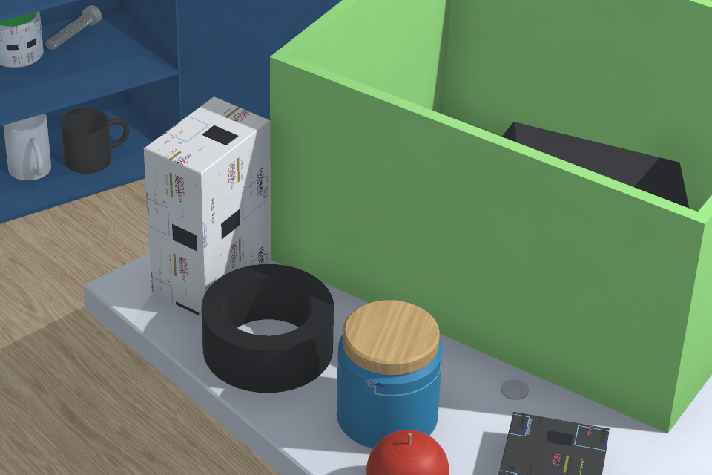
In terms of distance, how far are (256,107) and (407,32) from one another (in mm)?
1336

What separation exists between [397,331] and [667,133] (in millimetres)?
408

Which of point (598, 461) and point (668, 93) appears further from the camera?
point (668, 93)

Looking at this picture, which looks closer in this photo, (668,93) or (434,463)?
(434,463)

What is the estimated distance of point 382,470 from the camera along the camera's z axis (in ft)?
4.774

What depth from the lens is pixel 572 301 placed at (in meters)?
1.544

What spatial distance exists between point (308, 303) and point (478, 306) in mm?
145

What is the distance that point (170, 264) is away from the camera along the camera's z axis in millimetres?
1649

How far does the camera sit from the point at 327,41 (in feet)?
5.397

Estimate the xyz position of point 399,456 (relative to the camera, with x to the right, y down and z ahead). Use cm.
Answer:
(3.3, 16.8, 145.3)

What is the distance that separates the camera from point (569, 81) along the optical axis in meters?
1.802

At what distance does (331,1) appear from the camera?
9.490ft

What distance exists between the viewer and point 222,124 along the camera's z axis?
1.616 metres

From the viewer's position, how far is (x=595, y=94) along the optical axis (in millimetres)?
1793

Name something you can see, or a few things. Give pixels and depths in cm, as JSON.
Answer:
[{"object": "coin", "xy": [515, 390], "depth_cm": 159.6}, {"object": "jar", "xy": [388, 371], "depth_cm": 148.2}]

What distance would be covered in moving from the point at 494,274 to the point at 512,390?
10.2cm

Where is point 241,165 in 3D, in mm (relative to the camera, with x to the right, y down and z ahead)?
(-98, -62, 1611)

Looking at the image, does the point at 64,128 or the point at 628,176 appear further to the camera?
the point at 64,128
